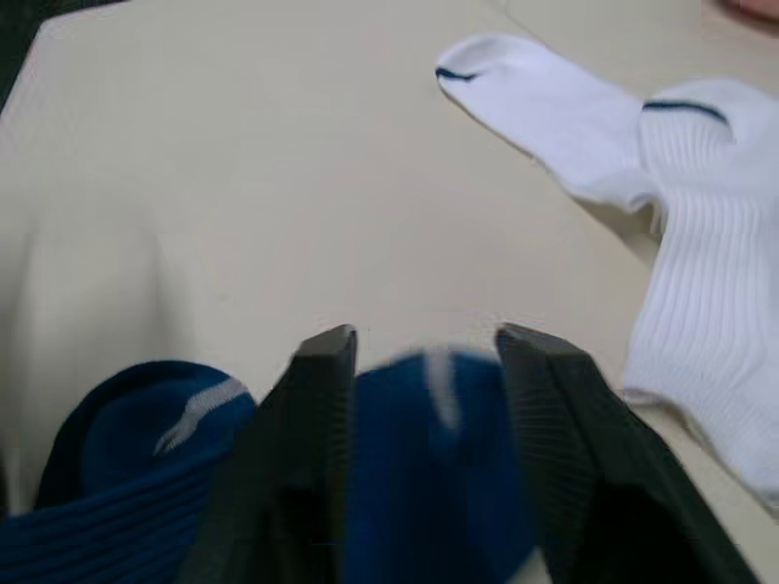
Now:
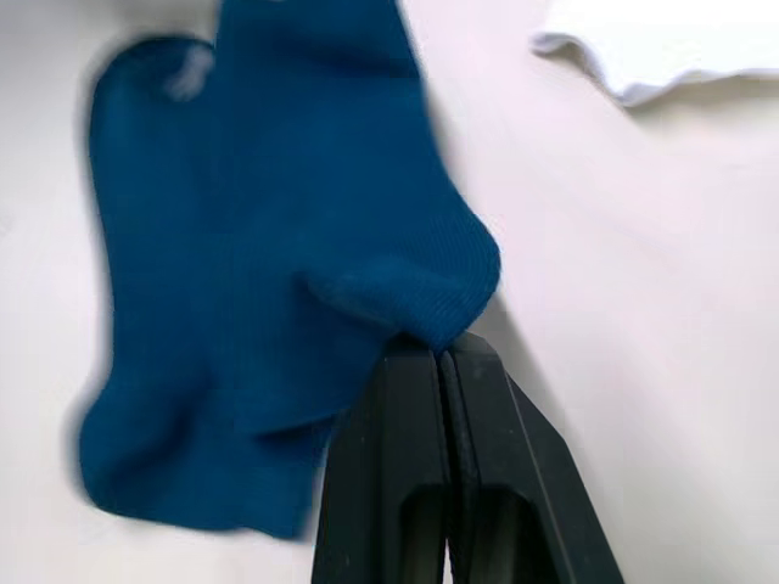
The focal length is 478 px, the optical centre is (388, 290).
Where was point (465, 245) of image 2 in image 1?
out of view
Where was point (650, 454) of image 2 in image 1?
out of view
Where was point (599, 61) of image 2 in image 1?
[718, 438]
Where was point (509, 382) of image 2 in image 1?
on the gripper
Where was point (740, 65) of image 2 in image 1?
out of view
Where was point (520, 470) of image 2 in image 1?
on the gripper
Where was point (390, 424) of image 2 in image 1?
on the gripper
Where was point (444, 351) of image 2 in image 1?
on the gripper
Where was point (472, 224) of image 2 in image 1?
out of view
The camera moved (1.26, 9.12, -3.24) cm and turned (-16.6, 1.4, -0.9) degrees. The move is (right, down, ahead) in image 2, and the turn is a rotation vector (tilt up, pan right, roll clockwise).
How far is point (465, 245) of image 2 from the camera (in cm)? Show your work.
Same point in image 1: out of view, so can't triangulate
Depth ≈ 10.6 cm
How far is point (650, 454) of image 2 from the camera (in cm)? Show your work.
Same point in image 1: out of view, so can't triangulate
Depth ≈ 13.3 cm
